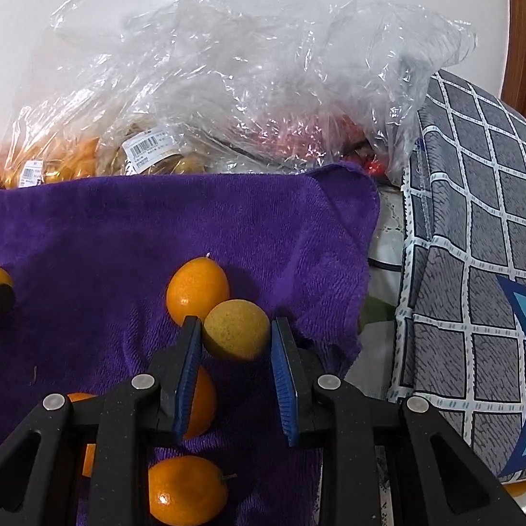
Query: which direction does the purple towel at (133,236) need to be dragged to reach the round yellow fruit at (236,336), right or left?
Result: Right
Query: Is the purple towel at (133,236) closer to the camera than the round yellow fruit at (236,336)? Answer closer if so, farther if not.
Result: Farther
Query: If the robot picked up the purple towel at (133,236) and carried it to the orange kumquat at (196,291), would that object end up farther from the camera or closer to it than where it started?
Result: Closer
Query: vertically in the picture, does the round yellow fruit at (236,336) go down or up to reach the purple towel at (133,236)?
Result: Up
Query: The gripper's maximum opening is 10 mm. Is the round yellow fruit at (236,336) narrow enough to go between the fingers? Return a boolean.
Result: False
